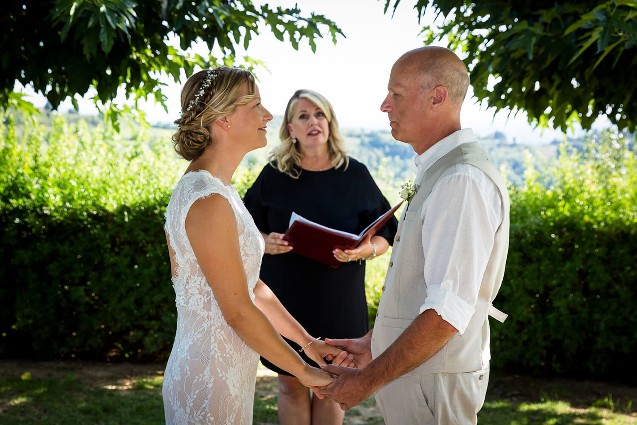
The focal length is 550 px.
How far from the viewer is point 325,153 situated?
426 centimetres

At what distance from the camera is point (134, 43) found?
163 inches

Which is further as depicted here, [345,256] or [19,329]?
[19,329]

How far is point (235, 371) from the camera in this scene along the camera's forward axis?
7.71 feet

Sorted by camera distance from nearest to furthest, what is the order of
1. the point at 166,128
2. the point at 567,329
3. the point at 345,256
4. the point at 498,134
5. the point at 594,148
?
the point at 345,256 → the point at 567,329 → the point at 594,148 → the point at 166,128 → the point at 498,134

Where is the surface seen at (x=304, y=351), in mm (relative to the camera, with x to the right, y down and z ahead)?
(-77, 772, 3057)

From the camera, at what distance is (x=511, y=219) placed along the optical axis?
20.1ft

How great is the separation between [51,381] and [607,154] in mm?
17086

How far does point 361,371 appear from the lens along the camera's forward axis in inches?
89.2

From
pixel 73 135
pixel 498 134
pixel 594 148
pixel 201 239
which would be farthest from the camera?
pixel 498 134

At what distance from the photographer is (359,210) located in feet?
13.4

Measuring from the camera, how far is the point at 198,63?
17.2 feet

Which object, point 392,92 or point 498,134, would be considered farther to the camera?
point 498,134

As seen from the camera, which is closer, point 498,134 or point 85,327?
point 85,327

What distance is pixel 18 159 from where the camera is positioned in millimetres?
6750

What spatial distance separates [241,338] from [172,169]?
582cm

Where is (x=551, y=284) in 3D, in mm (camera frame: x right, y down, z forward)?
(2542, 789, 5980)

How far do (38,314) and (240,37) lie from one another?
4079 mm

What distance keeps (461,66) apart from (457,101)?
0.46 ft

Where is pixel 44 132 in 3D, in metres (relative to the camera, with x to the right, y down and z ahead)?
(-5.14, -1.50, 10.32)

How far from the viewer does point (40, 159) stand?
6828mm

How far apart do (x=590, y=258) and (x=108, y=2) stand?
521 cm

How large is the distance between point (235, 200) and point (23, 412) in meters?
3.90
